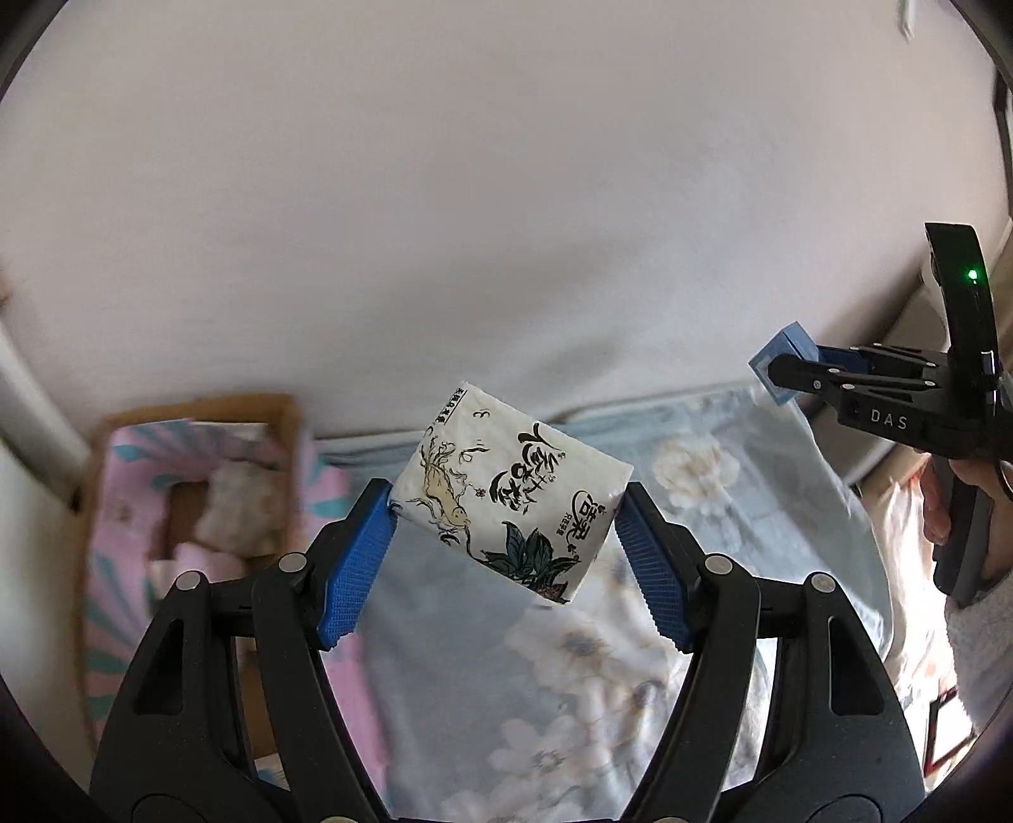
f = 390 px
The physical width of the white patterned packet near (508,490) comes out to 5.9 cm.
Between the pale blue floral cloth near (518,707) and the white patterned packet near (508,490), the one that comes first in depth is the white patterned packet.
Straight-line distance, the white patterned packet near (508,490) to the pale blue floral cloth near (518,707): 25.0 cm.
